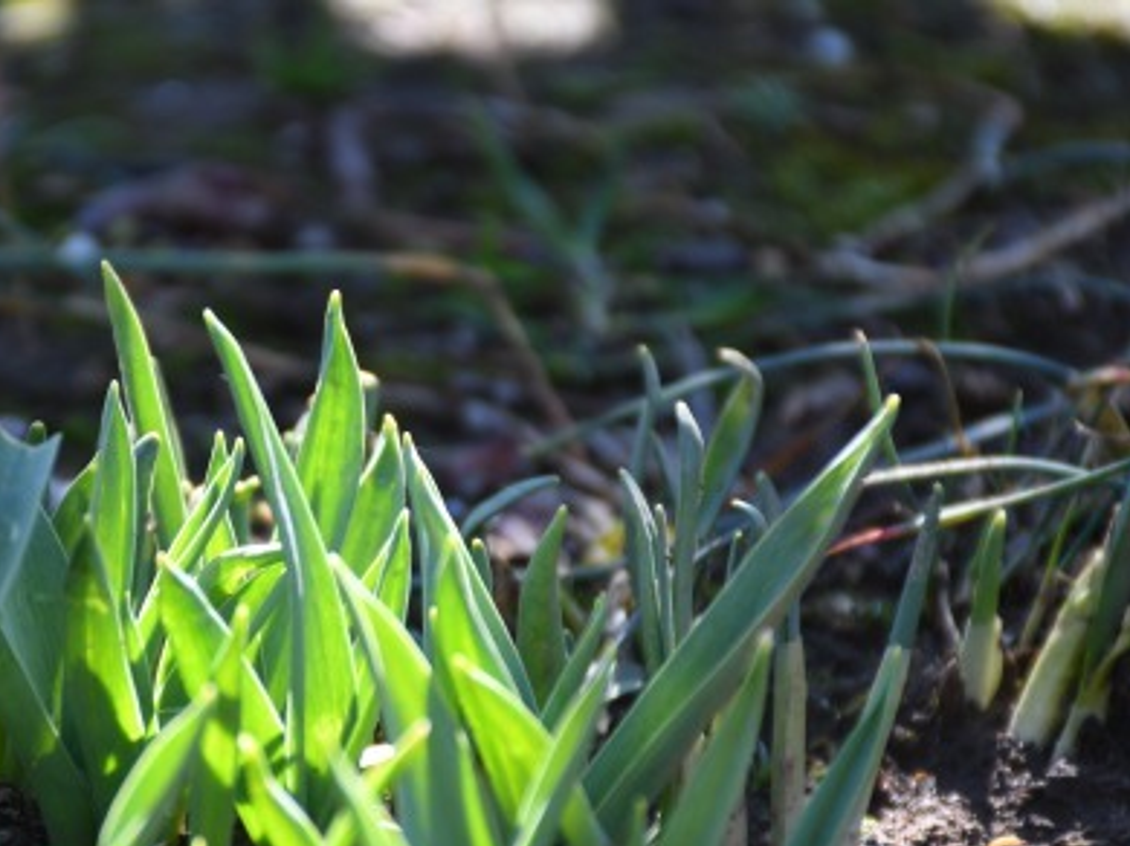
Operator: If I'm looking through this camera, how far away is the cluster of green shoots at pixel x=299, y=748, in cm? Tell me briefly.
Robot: That's 68.6 centimeters.
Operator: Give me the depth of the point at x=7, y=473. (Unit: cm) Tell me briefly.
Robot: It's 64.4 centimeters away.
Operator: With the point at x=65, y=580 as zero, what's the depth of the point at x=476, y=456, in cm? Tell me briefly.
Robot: It's 27.5 centimeters deeper.
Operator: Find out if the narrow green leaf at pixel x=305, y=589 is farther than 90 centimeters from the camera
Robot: Nope.
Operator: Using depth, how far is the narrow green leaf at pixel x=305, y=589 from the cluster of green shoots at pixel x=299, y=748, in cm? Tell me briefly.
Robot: The distance is about 3.5 centimeters.
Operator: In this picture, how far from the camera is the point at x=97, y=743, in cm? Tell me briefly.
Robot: Roughly 68.8 centimeters from the viewpoint.
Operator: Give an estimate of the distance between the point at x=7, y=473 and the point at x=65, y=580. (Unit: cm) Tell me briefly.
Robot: 4.8 centimeters or so.
